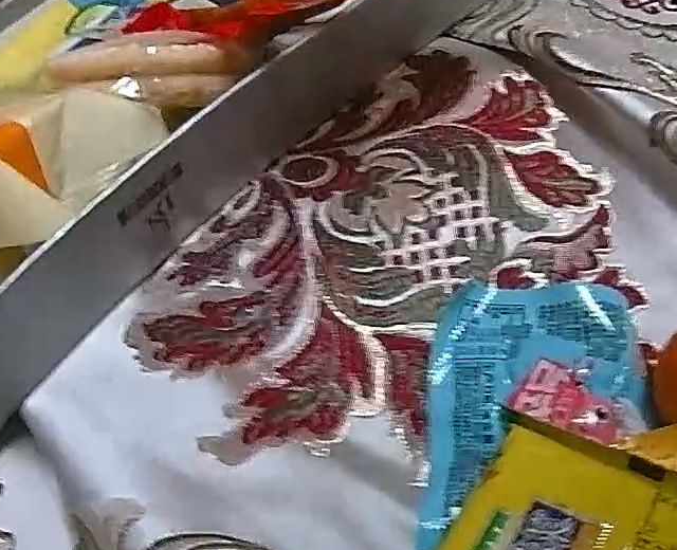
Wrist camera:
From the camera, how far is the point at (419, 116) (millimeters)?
roughly 249 millimeters
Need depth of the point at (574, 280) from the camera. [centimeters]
roughly 20.5 centimeters
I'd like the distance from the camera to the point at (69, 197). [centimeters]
roughly 21.1 centimeters
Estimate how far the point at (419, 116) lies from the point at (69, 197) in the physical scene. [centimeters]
roughly 10.9 centimeters
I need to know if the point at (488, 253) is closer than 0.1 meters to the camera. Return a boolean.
false
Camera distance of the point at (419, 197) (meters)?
roughly 0.226 meters
